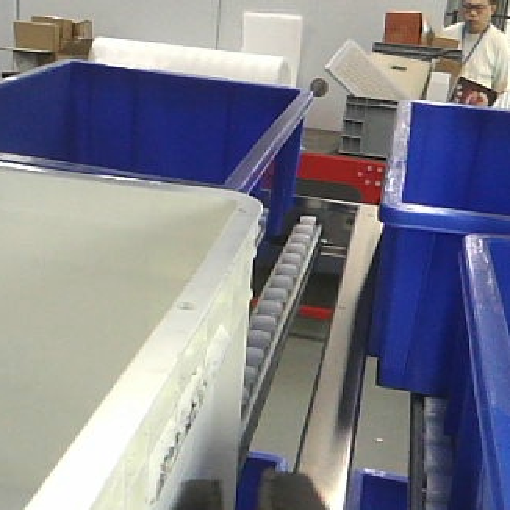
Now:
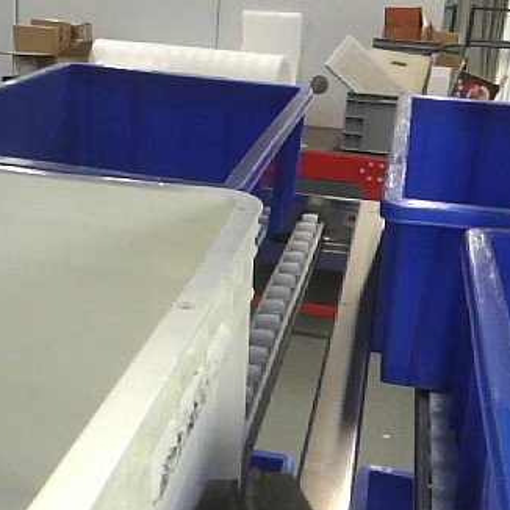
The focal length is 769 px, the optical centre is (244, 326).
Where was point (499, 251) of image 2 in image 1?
[497, 257]
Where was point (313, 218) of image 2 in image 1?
[311, 220]
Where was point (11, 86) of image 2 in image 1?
[12, 83]
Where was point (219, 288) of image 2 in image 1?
[219, 289]
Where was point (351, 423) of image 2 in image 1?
[346, 425]
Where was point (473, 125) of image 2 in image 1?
[472, 132]
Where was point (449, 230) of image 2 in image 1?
[448, 236]
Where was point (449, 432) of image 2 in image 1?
[444, 437]
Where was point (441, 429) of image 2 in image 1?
[436, 434]
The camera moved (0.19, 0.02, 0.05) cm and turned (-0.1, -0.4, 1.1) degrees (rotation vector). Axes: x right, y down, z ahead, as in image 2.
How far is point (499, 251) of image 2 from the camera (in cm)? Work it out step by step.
In image 1: (497, 257)
Lens distortion: small
With the camera's turn undone = (497, 257) rotated by (0.1, 0.4, -1.1) degrees = (502, 251)
Disparity in x = 502 − 499 = 3 px, too small to triangulate
Depth by eye ≈ 58.3 cm
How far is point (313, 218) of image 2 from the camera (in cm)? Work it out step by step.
In image 1: (311, 220)
Lens distortion: small
With the camera's turn undone = (311, 220) rotated by (0.1, 0.4, -1.1) degrees = (314, 217)
Disparity in x = 314 − 313 = 1 px, too small to triangulate
Depth by eye ≈ 113.8 cm
